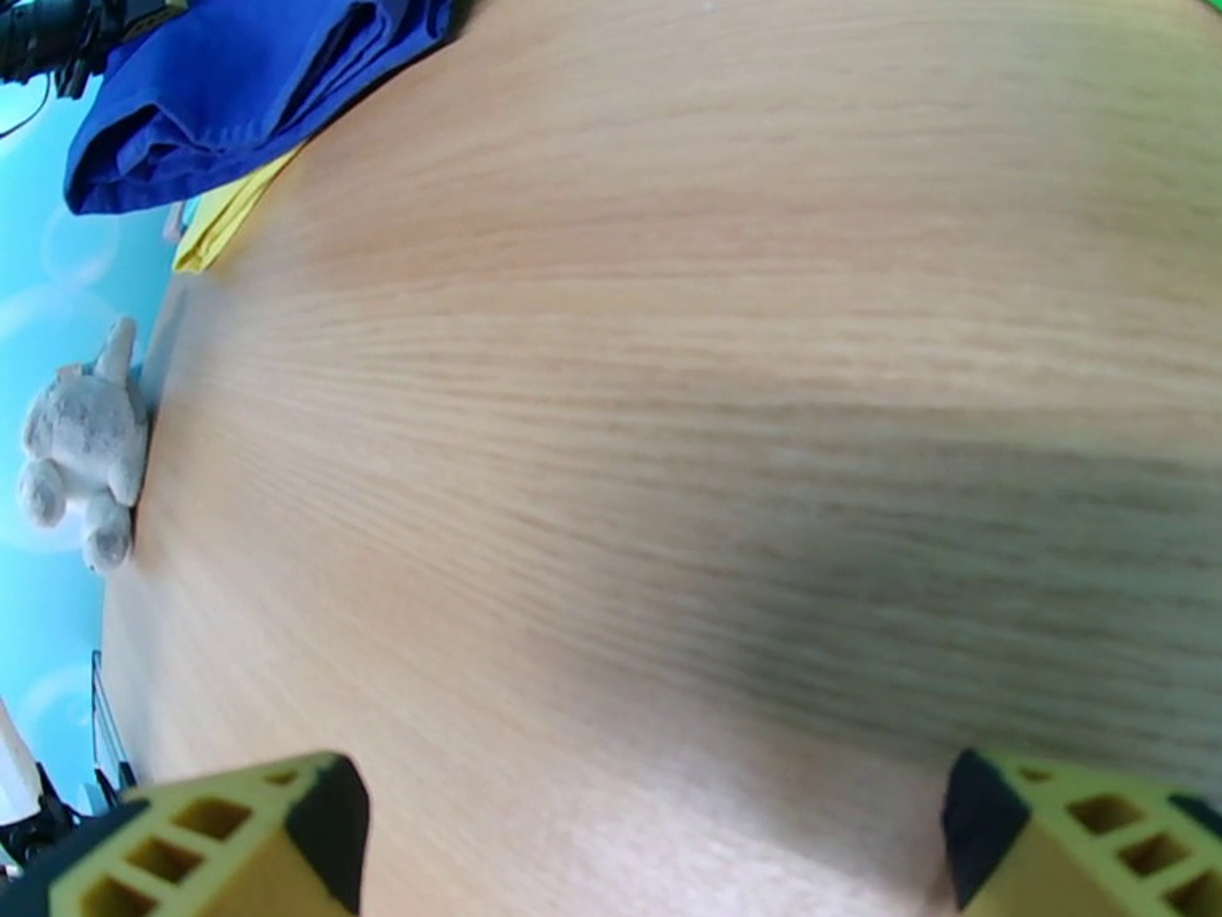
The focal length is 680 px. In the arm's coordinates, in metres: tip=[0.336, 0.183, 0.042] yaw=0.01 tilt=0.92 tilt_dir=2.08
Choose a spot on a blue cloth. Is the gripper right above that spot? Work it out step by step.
Blue cloth: at (278, 44)
Spot straight below the gripper: (763, 772)
Gap right in the image ≈ -0.197 m
Gap up in the image ≈ 0.296 m
Image right, in the arm's axes = (cos(yaw), sin(yaw)) = (cos(0.01), sin(0.01)) = (1.000, 0.010)
Image up, in the arm's axes = (-sin(yaw), cos(yaw)) = (-0.010, 1.000)
Move = gap right × image right + gap up × image up = -0.197 × (1.000, 0.010) + 0.296 × (-0.010, 1.000) = (-0.200, 0.294) m
Target = tip + move = (0.336, 0.183) + (-0.200, 0.294) = (0.136, 0.477) m
Length of the move = √((-0.200)² + 0.294²) = 0.356 m
Lined up (within 0.02 m)? 0.356 ≥ 0.02, so no
